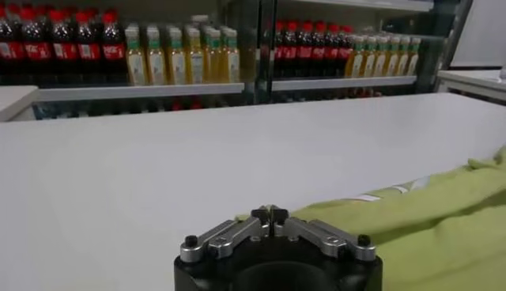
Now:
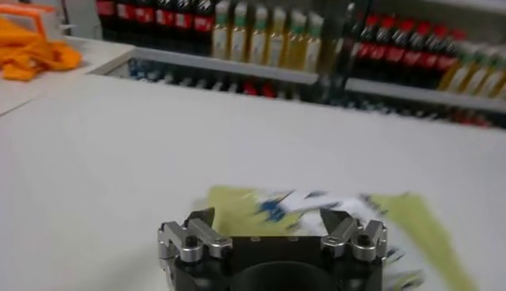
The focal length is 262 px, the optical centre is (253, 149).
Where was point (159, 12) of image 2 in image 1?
[57, 46]
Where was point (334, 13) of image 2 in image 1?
[243, 25]
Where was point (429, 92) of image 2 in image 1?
[339, 80]
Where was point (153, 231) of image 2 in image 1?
[157, 273]
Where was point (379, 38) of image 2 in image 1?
[288, 40]
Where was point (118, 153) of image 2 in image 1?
[71, 203]
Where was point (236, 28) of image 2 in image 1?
[152, 51]
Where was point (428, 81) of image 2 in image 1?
[336, 70]
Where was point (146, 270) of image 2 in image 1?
out of view
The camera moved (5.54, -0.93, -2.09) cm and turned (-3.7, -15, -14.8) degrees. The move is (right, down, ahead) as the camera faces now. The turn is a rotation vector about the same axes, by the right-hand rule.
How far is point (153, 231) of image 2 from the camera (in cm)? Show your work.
Same point in image 1: (157, 273)
Lens distortion: small
With the camera's turn undone = (157, 273) rotated by (3.7, 15, 14.8) degrees = (207, 228)
Parallax in x = 207 - 153 = 54 px
Pixels from centre = 207 - 253 = -46 px
Depth = (focal length * move right - pixels from centre * move ahead) / parallax = (262 * 5.54 - (-46) * (-2.09)) / 54 = (1451.48 - 96.14) / 54 = 1355.34 / 54 = 25.1 cm
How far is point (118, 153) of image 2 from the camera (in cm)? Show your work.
Same point in image 1: (71, 203)
Lens distortion: small
With the camera's turn undone = (71, 203) rotated by (3.7, 15, 14.8) degrees = (155, 146)
Parallax in x = 155 - 118 = 37 px
Pixels from centre = 155 - 253 = -98 px
Depth = (focal length * move right - pixels from centre * move ahead) / parallax = (262 * 5.54 - (-98) * (-2.09)) / 37 = (1451.48 - 204.82) / 37 = 1246.66 / 37 = 33.7 cm
